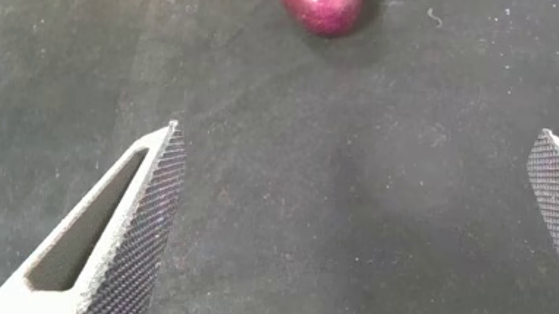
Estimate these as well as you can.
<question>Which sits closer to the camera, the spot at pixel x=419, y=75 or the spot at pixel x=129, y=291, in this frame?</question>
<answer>the spot at pixel x=129, y=291</answer>
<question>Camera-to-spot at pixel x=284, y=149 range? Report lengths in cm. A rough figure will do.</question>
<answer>Depth: 22 cm.</answer>
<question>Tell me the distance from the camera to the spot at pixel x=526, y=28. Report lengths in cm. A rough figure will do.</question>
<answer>About 23 cm.</answer>
